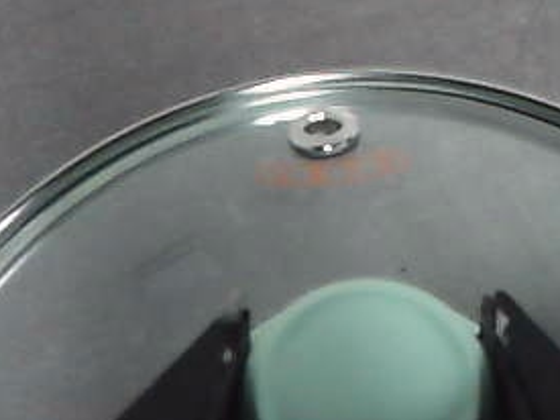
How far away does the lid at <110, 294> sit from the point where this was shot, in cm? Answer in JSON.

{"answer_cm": 15.8}

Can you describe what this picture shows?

A clear glass lid with a shiny metal rim lies on a grey surface, with a pale green rounded object between two dark gripper fingers in front of it.

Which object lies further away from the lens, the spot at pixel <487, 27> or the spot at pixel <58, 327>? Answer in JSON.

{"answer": "spot at pixel <487, 27>"}

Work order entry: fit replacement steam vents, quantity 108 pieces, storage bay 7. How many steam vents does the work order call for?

The work order calls for 108 pieces.

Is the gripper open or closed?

The gripper's fingers are apart, with a pale green object between them.

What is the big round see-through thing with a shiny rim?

A glass lid

